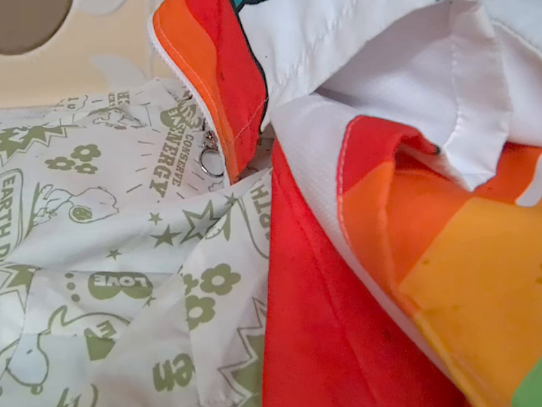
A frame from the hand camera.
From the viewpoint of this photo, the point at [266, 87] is 9.5 in away.
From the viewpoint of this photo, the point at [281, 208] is 7.2 in away.
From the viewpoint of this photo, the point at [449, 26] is 6.9 in away.
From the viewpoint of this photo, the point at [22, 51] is 16.1 in away.
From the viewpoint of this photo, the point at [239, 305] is 7.3 in away.
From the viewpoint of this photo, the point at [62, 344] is 7.4 in away.
